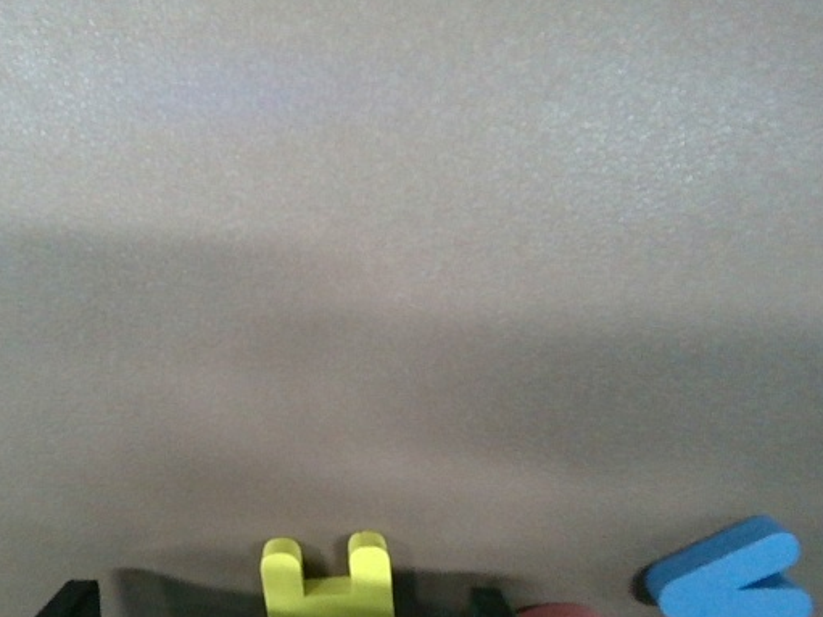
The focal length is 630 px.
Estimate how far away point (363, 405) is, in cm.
13.9
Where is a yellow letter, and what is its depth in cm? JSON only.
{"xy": [356, 600], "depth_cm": 14.3}
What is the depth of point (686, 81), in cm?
12.0
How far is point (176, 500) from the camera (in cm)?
14.7
